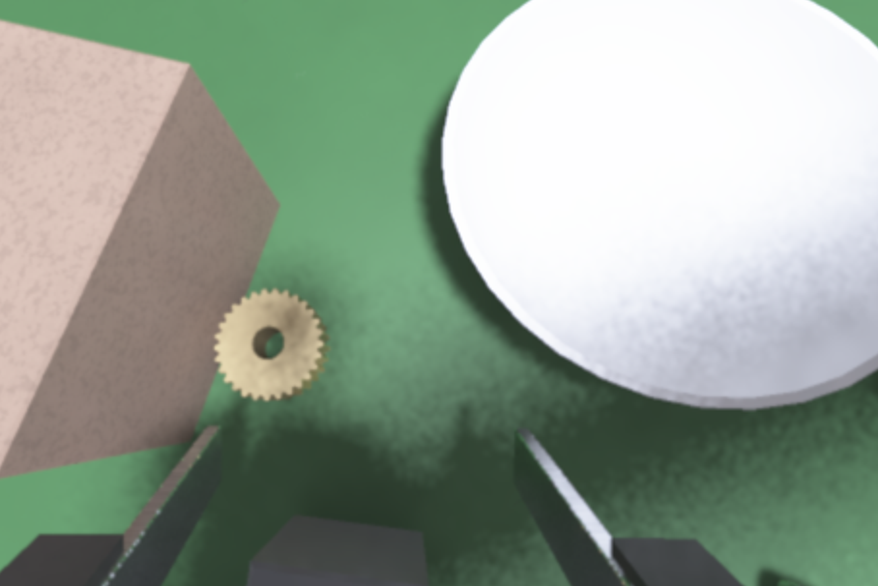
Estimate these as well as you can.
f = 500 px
I need to move sideways to line up with pixel (240, 31), and the move is 6.1 cm left.
Between the box near (29, 242) and the gear, the end-of-arm tool is nearest to the gear.
To point straight at the bowl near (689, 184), the robot's hand shifts in its camera picture up.
Only counting the approach direction, pixel (650, 294) is forward of the fingertip plane by 5.6 cm.
Relative to my fingers, pixel (650, 294) is on my right.
Horizontally, the bowl is offset from the gripper to the right.
In gripper coordinates, the offset from the fingertips to pixel (751, 532) is 12.6 cm right, 4.1 cm down and 3.2 cm forward.
Judging by eye, the bowl is 19.6 cm from the camera.
